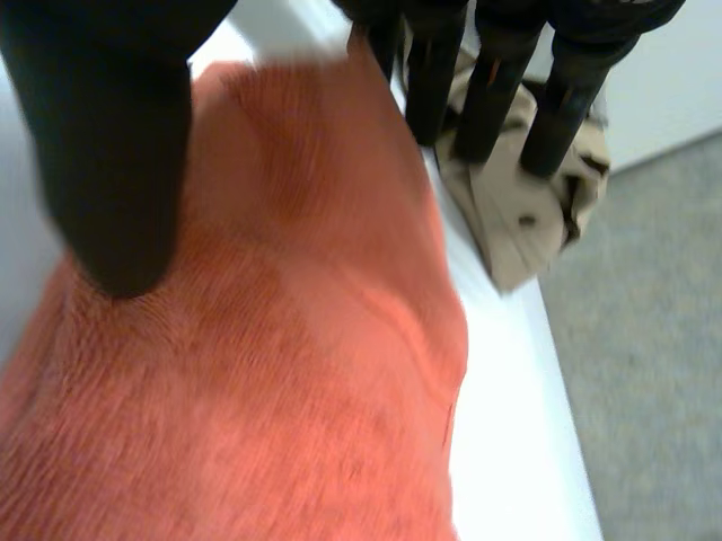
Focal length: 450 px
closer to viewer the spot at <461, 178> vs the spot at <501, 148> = the spot at <501, 148>
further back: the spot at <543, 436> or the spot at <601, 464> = the spot at <601, 464>
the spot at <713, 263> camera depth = 65.1 cm
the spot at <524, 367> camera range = 50.2 cm
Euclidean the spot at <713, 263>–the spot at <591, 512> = 40.3 cm
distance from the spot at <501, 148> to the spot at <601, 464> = 48.1 cm
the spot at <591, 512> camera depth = 55.7 cm
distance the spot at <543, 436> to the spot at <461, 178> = 28.8 cm
